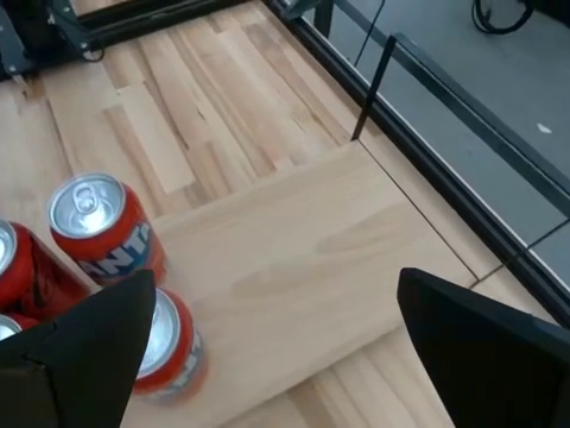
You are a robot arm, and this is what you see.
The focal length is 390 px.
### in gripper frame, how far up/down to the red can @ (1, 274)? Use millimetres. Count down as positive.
64

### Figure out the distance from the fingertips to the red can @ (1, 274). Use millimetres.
214

